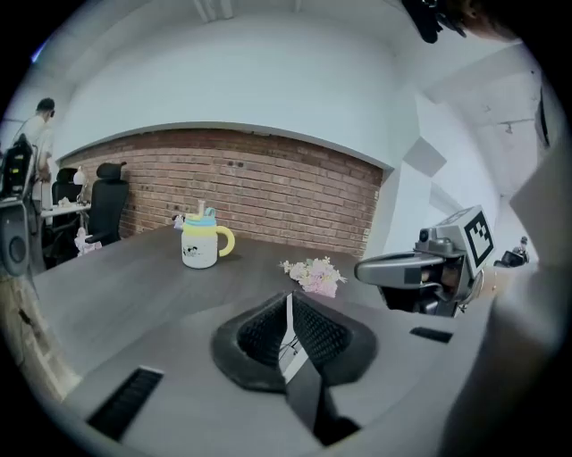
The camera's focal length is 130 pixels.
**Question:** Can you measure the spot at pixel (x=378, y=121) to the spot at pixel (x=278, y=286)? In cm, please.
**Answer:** About 120.1 cm.

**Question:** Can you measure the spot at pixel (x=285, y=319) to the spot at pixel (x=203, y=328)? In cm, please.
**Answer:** About 22.0 cm.

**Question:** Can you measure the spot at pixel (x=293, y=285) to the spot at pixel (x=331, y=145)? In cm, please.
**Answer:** About 83.1 cm.

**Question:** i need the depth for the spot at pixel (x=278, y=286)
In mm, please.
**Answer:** About 388 mm.

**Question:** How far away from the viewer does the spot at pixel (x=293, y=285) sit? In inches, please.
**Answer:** About 16.2 in.

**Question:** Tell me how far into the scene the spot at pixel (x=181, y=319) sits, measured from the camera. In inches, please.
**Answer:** About 7.7 in.

